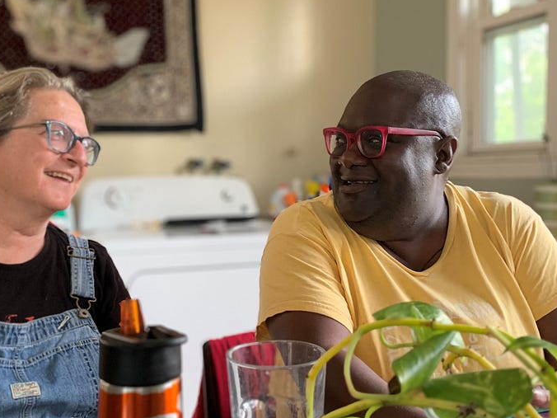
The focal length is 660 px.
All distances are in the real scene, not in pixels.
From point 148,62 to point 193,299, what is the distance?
1.16 m

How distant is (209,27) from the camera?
2983mm

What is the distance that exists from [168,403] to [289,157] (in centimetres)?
265

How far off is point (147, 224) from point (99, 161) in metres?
0.40

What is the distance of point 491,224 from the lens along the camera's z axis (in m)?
1.09

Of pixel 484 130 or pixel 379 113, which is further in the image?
pixel 484 130

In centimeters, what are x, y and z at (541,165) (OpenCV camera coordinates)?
(95, -16, 241)

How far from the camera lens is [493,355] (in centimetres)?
91

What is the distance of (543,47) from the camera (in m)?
2.47

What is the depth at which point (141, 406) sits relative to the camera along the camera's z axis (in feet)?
1.65

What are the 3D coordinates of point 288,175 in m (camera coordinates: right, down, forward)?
(0.05, -0.16, 3.13)

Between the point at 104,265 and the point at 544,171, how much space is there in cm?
178

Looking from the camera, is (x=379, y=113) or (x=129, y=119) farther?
(x=129, y=119)

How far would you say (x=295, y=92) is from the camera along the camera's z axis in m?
3.14

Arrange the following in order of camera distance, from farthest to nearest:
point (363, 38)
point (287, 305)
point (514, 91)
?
1. point (363, 38)
2. point (514, 91)
3. point (287, 305)

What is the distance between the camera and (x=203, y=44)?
298cm

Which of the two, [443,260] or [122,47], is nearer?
[443,260]

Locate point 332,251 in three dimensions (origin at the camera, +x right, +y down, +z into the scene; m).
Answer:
(0.08, 0.06, 1.01)

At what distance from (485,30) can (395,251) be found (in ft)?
6.37

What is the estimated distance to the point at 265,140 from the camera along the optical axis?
3094mm

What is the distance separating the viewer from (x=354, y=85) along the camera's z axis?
3.91 ft

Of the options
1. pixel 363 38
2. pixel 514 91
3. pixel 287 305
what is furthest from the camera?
pixel 363 38

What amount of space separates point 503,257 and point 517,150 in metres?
1.56
